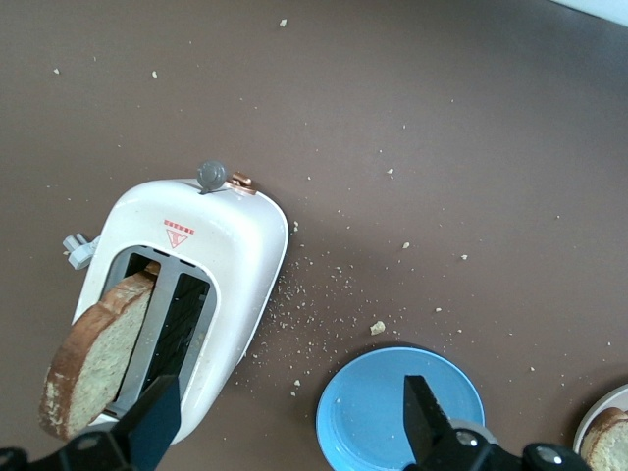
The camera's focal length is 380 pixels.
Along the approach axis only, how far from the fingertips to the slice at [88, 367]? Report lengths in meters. 0.078m.
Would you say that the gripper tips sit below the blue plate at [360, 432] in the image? No.
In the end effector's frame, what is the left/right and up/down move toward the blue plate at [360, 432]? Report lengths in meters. 0.064m right, then 0.206m down.
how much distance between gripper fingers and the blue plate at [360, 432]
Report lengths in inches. 14.3in.
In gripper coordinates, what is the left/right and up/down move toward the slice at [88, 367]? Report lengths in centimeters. 13.8cm left, then 2.8cm down.
